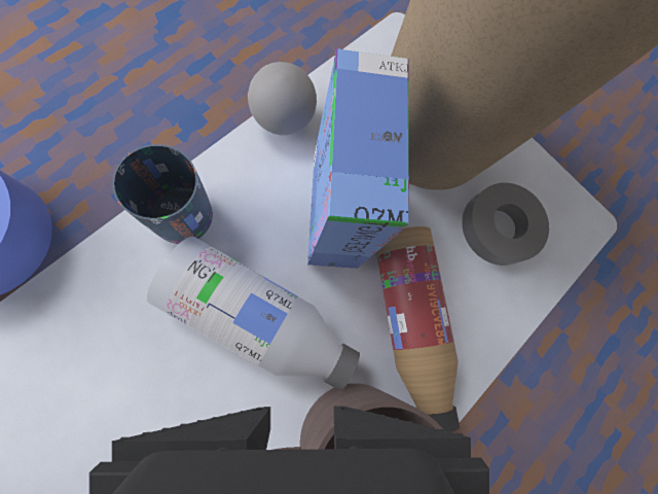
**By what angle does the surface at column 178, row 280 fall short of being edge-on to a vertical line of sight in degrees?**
80

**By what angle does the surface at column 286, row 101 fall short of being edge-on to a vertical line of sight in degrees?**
53

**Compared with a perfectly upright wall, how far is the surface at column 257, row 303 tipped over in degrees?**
73

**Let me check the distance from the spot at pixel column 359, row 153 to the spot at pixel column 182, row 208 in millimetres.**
120

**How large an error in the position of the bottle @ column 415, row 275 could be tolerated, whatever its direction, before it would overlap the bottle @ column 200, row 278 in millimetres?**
28

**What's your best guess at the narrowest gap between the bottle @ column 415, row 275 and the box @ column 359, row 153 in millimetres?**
9

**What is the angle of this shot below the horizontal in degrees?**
75

